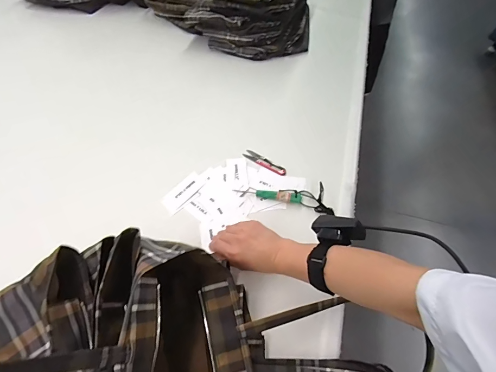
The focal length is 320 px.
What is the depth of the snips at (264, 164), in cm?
69.1
